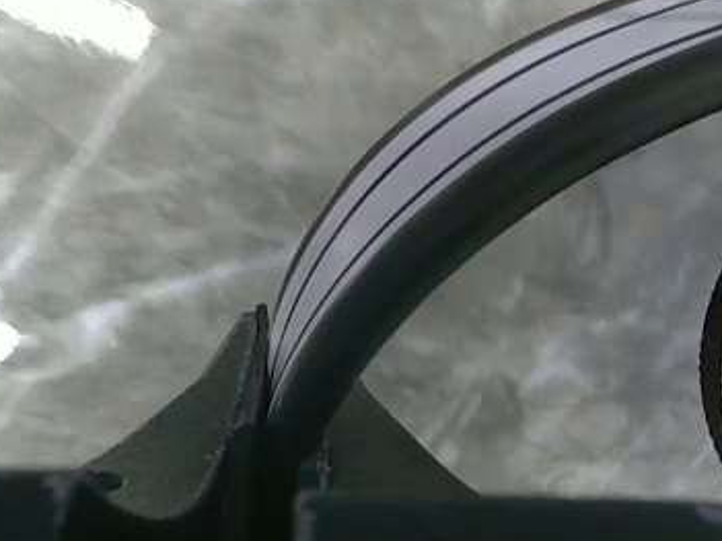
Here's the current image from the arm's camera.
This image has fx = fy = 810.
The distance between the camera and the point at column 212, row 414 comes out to 96mm.
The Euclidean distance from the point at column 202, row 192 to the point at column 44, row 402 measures 71mm.
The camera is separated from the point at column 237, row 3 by 209mm.
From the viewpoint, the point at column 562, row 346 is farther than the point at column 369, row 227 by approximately 158mm.
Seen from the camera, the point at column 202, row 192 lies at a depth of 216mm.
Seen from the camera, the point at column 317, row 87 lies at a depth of 219mm.
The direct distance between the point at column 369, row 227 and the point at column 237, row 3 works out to 134mm.
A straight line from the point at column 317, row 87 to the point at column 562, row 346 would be 111mm long.
